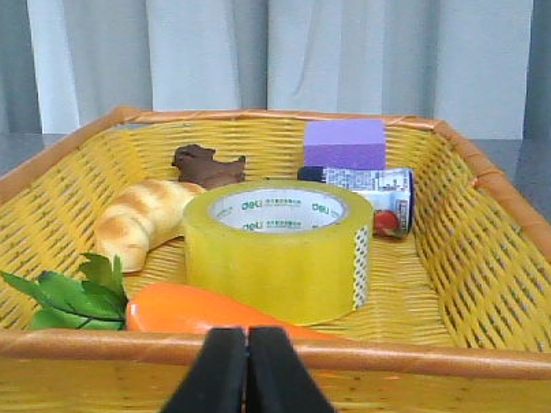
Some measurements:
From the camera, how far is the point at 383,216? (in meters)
Looking through the camera, the point at 383,216 is about 0.449 m away.

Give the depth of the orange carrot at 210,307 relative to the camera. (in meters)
The distance from the camera to the orange carrot at 210,307 is 0.299 m.

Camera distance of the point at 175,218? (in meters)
The point at 175,218 sits 0.442 m from the camera.

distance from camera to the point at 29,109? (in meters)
Relative to the camera, the point at 29,109 sits at a depth of 0.788 m.

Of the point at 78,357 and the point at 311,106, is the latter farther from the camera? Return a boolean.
True

